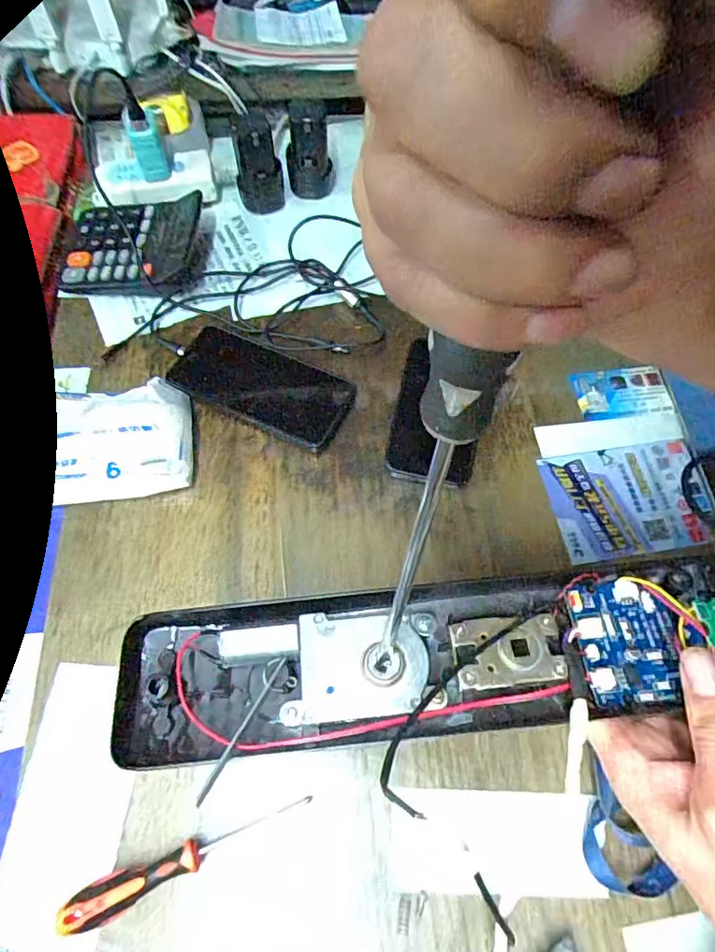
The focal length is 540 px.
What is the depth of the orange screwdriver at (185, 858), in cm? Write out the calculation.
Edge pixels: (63, 936), (305, 796)
Real size across the line of sight ≈ 17.7 cm
Size in pixels = √((305 - 63)² + (936 - 796)²) = 280 px
Depth = focal length · real size / size in pixels = 540 · 17.7 / 280 = 34.1 cm
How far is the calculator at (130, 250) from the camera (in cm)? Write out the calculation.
Edge pixels: (64, 253), (200, 254)
Real size across the line of sight ≈ 14.1 cm
Size in pixels = √((200 - 64)² + (254 - 253)²) = 136 px
Depth = focal length · real size / size in pixels = 540 · 14.1 / 136 = 56.0 cm
